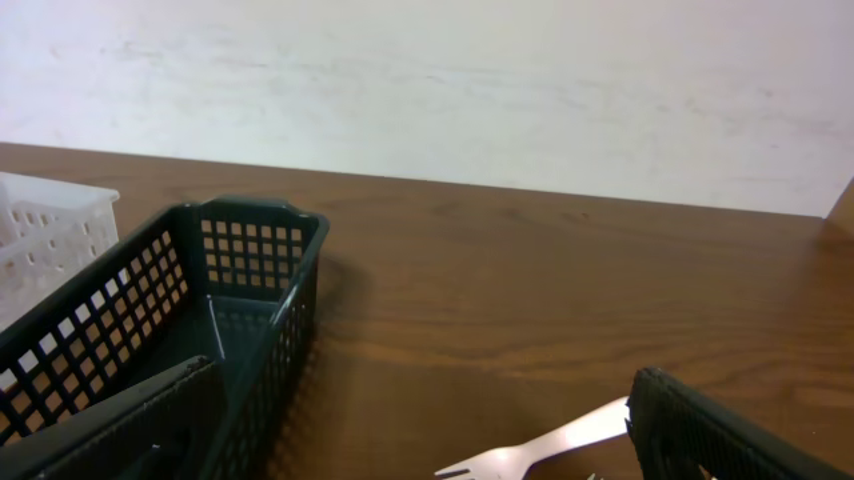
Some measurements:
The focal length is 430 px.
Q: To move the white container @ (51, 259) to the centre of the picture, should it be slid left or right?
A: right
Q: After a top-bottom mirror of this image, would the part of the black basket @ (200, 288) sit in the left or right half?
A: left
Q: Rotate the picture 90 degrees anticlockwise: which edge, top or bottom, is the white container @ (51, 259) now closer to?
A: bottom
